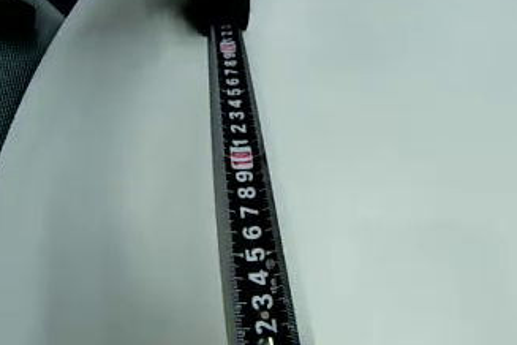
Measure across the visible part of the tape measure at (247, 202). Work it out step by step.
Actual size ≈ 2.6 cm
Edge pixels: (216, 209), (272, 198)
Size in the image = √((272 - 216)² + (209 - 198)²) = 57 px
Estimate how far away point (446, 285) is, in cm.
13.5
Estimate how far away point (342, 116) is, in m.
0.186
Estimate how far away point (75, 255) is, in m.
0.143
